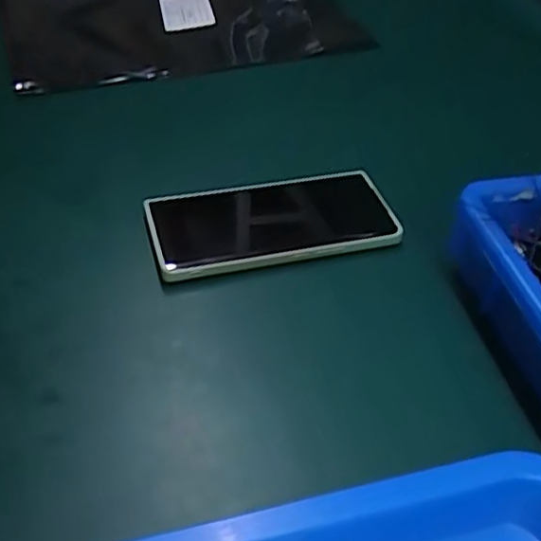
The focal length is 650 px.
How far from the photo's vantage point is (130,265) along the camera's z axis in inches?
15.40

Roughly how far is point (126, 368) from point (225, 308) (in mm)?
67

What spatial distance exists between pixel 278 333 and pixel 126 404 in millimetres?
93

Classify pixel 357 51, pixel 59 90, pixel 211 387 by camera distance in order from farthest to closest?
pixel 357 51 → pixel 59 90 → pixel 211 387

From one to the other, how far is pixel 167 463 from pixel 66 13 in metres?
0.427

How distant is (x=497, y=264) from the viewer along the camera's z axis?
0.349 m

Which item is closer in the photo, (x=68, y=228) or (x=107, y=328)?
(x=107, y=328)

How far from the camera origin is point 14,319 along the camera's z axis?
14.21 inches

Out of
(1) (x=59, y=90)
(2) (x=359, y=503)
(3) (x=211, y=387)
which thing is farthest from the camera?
(1) (x=59, y=90)

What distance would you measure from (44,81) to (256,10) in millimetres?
240

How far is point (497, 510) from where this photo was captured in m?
0.282

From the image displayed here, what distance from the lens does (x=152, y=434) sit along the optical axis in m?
0.324

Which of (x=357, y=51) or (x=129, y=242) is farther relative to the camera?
(x=357, y=51)

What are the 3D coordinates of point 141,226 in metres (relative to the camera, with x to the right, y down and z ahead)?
(-0.082, -0.027, 0.413)

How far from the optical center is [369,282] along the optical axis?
1.298ft

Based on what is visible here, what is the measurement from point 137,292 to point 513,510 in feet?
0.755

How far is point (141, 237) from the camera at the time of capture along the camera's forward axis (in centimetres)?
40.7

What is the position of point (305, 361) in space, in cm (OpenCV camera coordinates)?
(2.0, 5.1, 35.8)

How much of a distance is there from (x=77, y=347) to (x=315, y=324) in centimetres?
13.3

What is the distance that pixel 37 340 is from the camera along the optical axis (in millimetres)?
352

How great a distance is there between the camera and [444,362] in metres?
0.366

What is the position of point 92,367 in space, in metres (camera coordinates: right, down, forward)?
(-0.095, 0.052, 0.343)
